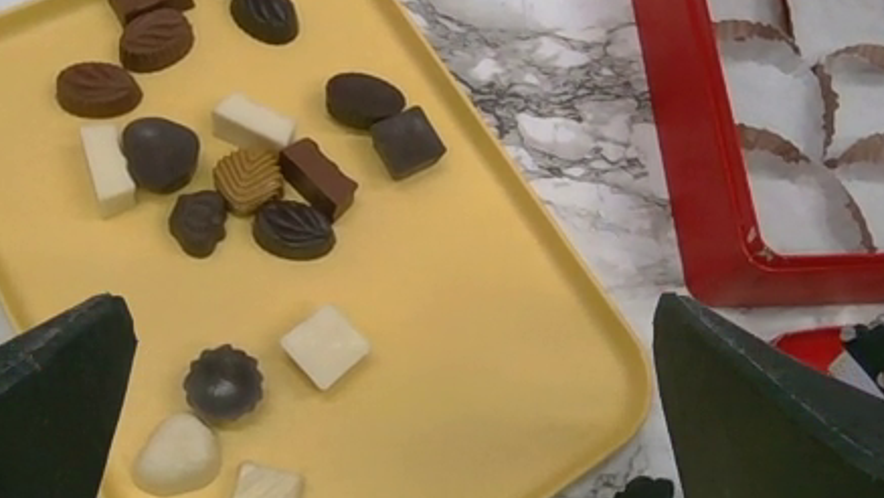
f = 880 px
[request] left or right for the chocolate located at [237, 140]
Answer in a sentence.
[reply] The lateral correction needed for the chocolate located at [237, 140] is to the left.
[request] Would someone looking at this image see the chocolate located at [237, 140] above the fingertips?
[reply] Yes.
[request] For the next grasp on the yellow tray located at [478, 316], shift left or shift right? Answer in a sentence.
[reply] Relative to the end effector, the yellow tray located at [478, 316] falls on the right.
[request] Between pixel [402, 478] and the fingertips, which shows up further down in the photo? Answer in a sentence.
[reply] In the photo, pixel [402, 478] appears further down.
